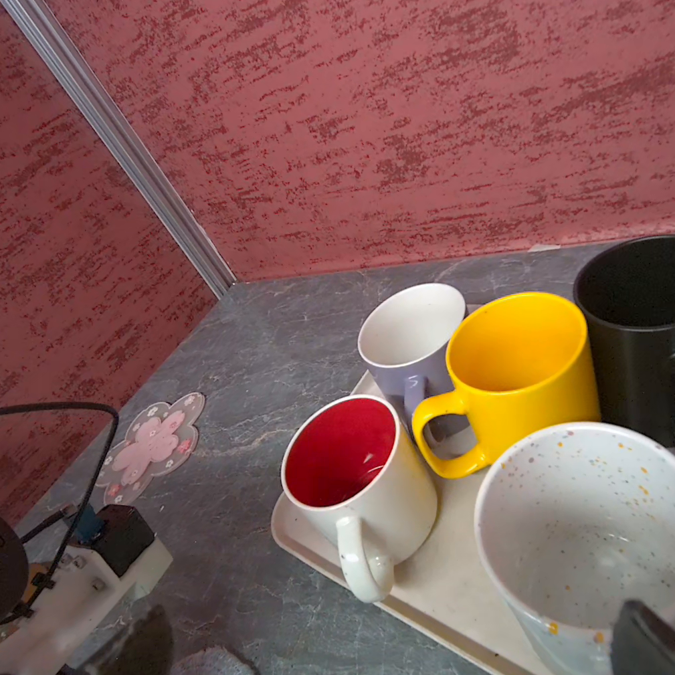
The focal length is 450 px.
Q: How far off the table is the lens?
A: It's 27.8 centimeters up.
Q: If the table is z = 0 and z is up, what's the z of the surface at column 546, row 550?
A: It's 1.7 centimeters up.
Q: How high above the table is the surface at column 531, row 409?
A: Its height is 8.7 centimeters.
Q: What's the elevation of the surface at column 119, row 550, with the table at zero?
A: It's 11.5 centimeters up.
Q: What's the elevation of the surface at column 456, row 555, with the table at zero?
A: It's 0.0 centimeters up.
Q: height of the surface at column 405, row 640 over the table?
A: Its height is 0.0 centimeters.
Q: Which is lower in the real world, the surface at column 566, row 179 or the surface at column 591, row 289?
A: The surface at column 566, row 179 is lower.
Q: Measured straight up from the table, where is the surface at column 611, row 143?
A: It's 7.8 centimeters up.
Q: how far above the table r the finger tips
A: The drop is 18.6 centimeters.
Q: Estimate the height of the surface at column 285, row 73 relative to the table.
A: It's 23.0 centimeters up.
